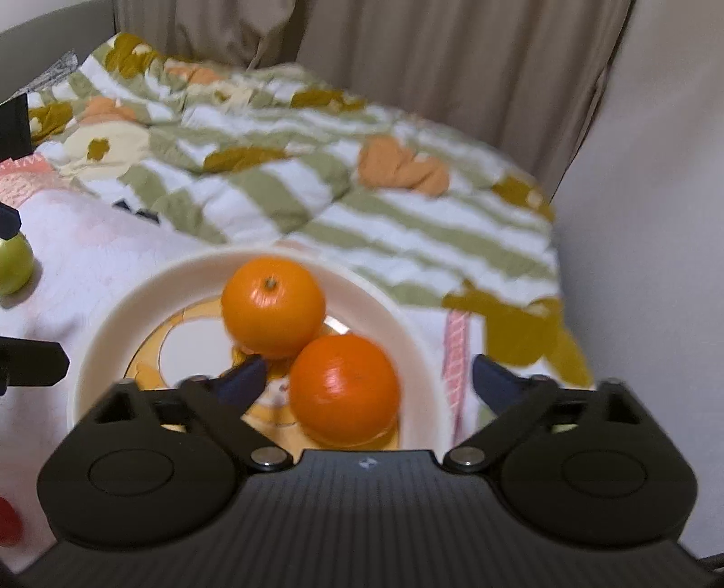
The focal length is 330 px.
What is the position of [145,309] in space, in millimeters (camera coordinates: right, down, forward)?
(-133, 18, 171)

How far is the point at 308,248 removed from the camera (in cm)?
50.9

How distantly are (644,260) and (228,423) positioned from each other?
0.761 metres

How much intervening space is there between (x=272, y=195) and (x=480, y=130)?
944 mm

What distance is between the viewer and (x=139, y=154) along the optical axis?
0.583m

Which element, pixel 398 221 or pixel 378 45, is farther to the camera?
pixel 378 45

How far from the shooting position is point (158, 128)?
641 millimetres

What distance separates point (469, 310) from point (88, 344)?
39.6 centimetres

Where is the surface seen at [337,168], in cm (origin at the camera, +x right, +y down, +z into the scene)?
(-5.7, -21.4, 63.7)

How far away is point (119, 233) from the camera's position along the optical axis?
0.233 m

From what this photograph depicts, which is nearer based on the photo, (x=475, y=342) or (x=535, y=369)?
(x=475, y=342)

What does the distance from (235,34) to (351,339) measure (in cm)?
136.8

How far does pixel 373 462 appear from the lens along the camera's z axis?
2.21 inches

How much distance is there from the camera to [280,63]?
1.104 meters

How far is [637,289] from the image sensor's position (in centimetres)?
53.0

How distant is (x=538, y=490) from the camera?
4.3 cm

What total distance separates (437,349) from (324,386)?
0.373 ft

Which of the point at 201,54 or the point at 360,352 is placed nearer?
the point at 360,352

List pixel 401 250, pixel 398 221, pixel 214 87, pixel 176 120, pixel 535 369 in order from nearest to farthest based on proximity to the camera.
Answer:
pixel 535 369, pixel 401 250, pixel 398 221, pixel 176 120, pixel 214 87

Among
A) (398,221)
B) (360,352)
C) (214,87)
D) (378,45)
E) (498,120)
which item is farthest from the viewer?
(498,120)

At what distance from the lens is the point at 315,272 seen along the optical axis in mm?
213

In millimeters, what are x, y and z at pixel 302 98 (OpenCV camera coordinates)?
(-195, -546, 916)

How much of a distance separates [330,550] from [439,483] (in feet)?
0.074
